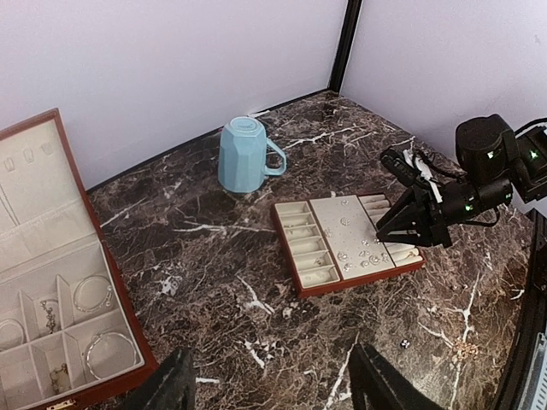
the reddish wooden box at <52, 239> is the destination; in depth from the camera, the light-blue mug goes closer
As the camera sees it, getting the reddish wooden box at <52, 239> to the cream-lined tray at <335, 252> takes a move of 36.8 centimetres to the right, 2.3 centimetres down and 10.1 centimetres forward.
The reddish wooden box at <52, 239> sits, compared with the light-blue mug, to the left in the photo.
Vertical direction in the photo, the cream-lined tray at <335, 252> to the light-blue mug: up.
